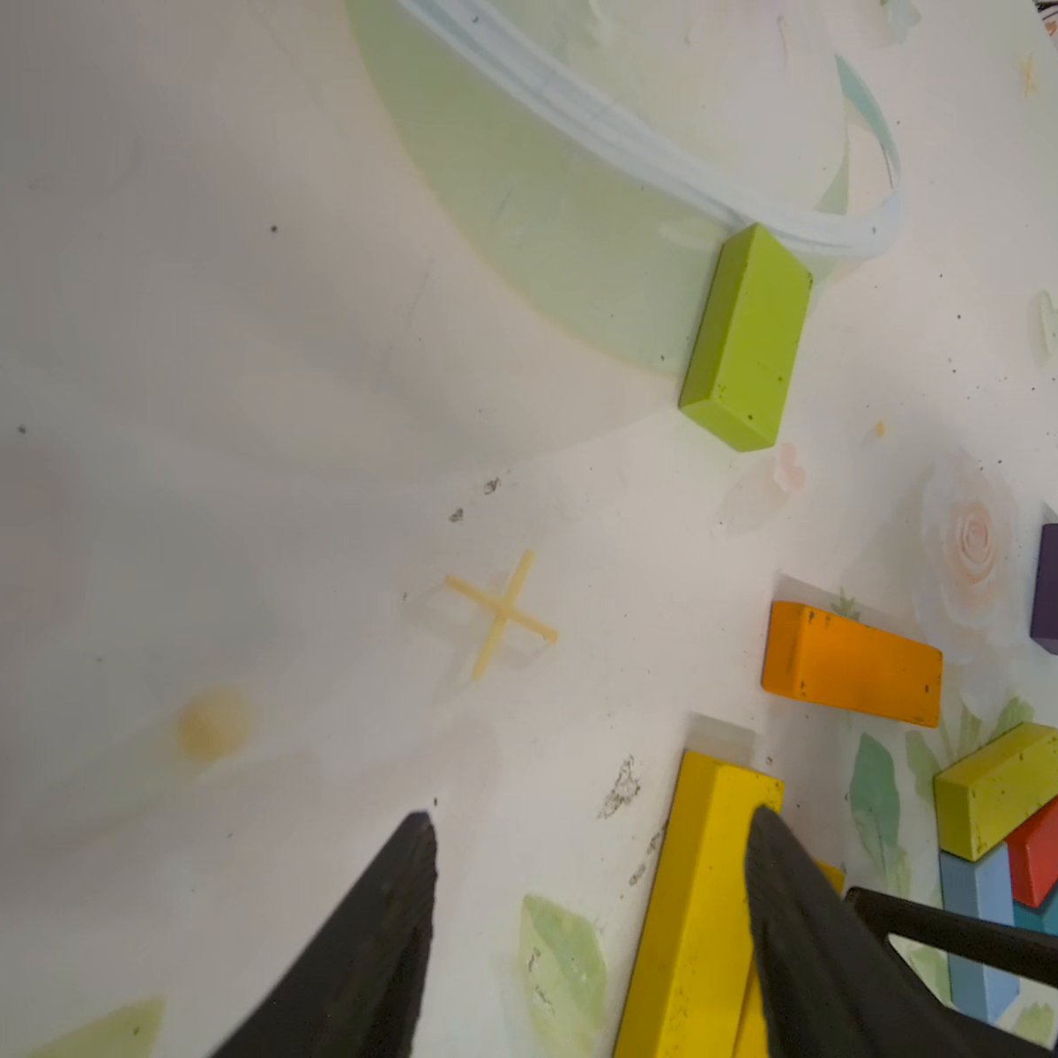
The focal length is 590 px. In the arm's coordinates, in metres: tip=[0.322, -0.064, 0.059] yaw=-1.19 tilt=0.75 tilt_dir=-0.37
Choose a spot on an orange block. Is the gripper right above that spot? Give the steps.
Orange block: pixel (836, 663)
Where the gripper would land: (474, 750)
Error right in the picture ≈ 0.121 m
Error up in the picture ≈ 0.009 m
Picture right, in the arm's axes = (cos(yaw), sin(yaw)) = (cos(-1.19), sin(-1.19)) = (0.372, -0.928)
Picture up, in the arm's axes = (-sin(yaw), cos(yaw)) = (0.928, 0.372)
Move = error right * picture right + error up * picture up = 0.121 * (0.372, -0.928) + 0.009 * (0.928, 0.372) = (0.053, -0.109) m
New position = tip + move = (0.322, -0.064) + (0.053, -0.109) = (0.375, -0.173) m
Length of the move = sqrt(0.053^2 + (-0.109)^2) = 0.121 m
Lined up (within 0.02 m)? 0.121 >= 0.02, so no
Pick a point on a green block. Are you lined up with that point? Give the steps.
Green block: pixel (735, 387)
Where the gripper would land: (474, 750)
Error right in the picture ≈ 0.077 m
Error up in the picture ≈ 0.089 m
Picture right, in the arm's axes = (cos(yaw), sin(yaw)) = (cos(-1.19), sin(-1.19)) = (0.372, -0.928)
Picture up, in the arm's axes = (-sin(yaw), cos(yaw)) = (0.928, 0.372)
Move = error right * picture right + error up * picture up = 0.077 * (0.372, -0.928) + 0.089 * (0.928, 0.372) = (0.111, -0.038) m
New position = tip + move = (0.322, -0.064) + (0.111, -0.038) = (0.433, -0.102) m
Length of the move = sqrt(0.111^2 + (-0.038)^2) = 0.117 m
Lined up (within 0.02 m)? 0.117 >= 0.02, so no
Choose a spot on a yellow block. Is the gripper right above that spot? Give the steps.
Yellow block: pixel (1000, 784)
Where the gripper would land: (474, 750)
Error right in the picture ≈ 0.231 m
Error up in the picture ≈ -0.052 m
Picture right, in the arm's axes = (cos(yaw), sin(yaw)) = (cos(-1.19), sin(-1.19)) = (0.372, -0.928)
Picture up, in the arm's axes = (-sin(yaw), cos(yaw)) = (0.928, 0.372)
Move = error right * picture right + error up * picture up = 0.231 * (0.372, -0.928) + (-0.052) * (0.928, 0.372) = (0.038, -0.234) m
New position = tip + move = (0.322, -0.064) + (0.038, -0.234) = (0.360, -0.298) m
Length of the move = sqrt(0.038^2 + (-0.234)^2) = 0.237 m
Lined up (within 0.02 m)? 0.237 >= 0.02, so no
